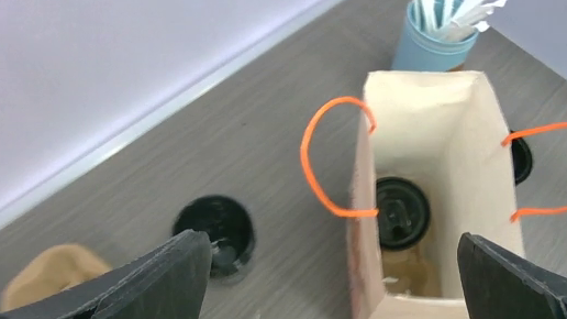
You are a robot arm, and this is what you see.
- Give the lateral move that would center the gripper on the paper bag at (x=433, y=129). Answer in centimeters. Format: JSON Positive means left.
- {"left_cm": -11}
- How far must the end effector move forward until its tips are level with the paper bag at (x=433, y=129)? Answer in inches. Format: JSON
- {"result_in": 11}
